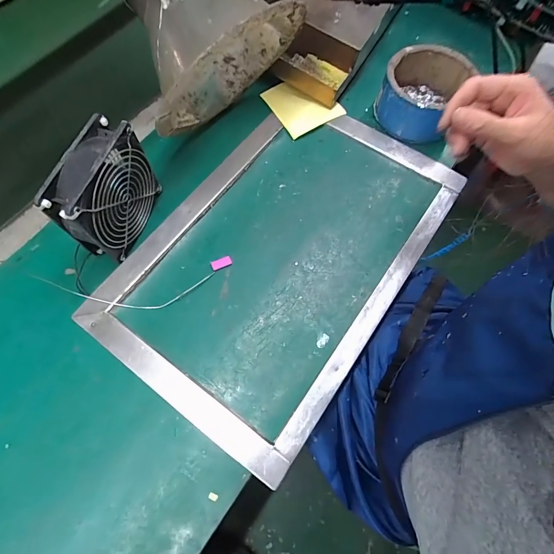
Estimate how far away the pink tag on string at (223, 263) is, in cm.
39.8
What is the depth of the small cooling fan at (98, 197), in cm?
36.1
